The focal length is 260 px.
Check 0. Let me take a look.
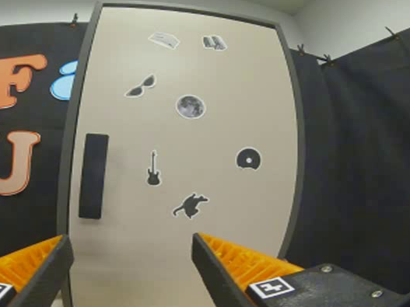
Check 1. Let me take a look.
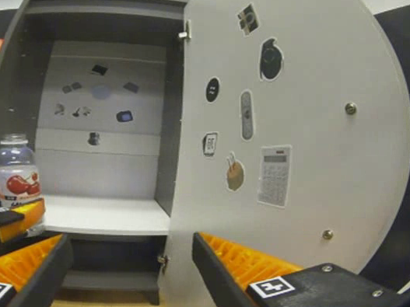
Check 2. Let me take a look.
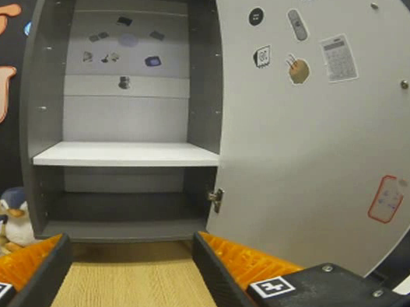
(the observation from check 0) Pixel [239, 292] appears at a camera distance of 84 millimeters.
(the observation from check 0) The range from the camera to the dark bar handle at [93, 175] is 295 millimeters.
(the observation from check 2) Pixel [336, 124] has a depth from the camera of 241 millimeters.
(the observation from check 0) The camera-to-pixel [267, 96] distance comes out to 428 millimeters.
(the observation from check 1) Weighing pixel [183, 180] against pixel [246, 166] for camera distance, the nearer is pixel [246, 166].
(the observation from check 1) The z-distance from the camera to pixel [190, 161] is 431 millimeters.
